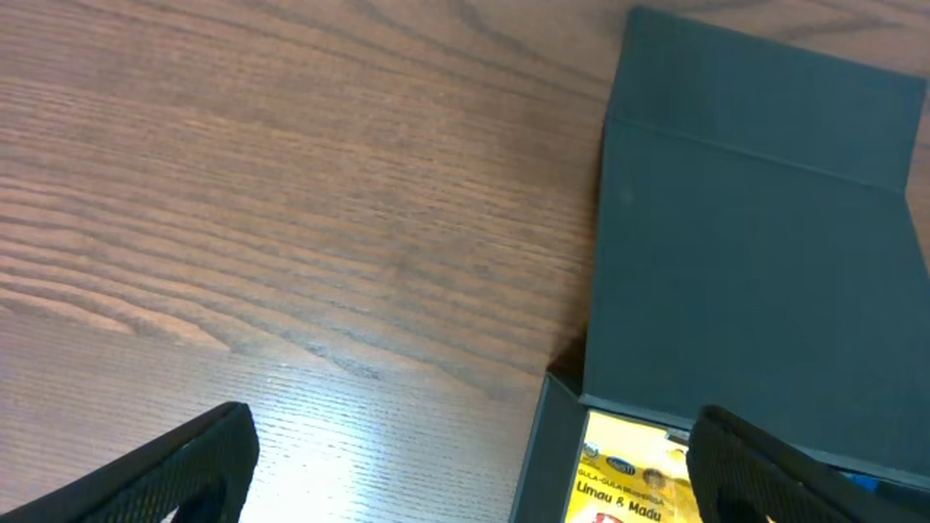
Depth-wise, along the approach, the dark green matte rectangular box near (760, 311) lies in front of the fingers by 14.1 centimetres.
The dark green matte rectangular box is positioned to the gripper's right.
